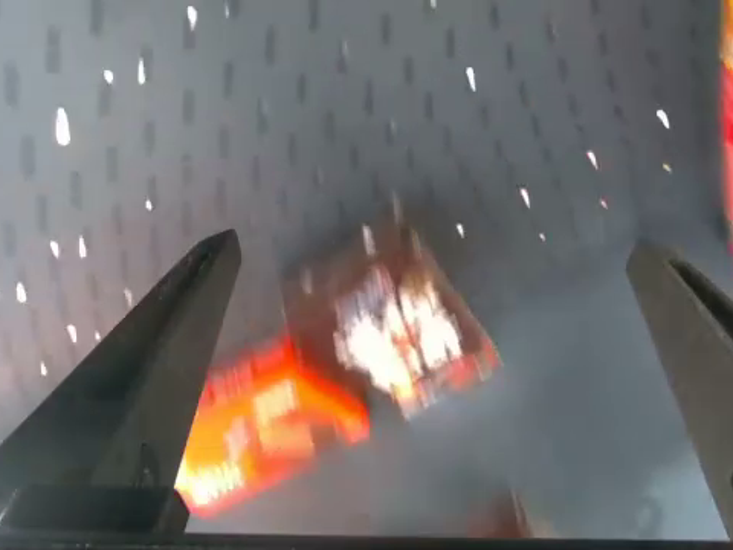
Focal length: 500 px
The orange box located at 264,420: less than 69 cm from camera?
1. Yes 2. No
1
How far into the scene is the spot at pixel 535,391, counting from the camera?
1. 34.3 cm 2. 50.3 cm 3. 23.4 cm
1
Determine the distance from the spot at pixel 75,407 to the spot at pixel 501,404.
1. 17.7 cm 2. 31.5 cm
2
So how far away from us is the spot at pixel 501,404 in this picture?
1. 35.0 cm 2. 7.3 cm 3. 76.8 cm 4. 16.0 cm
1
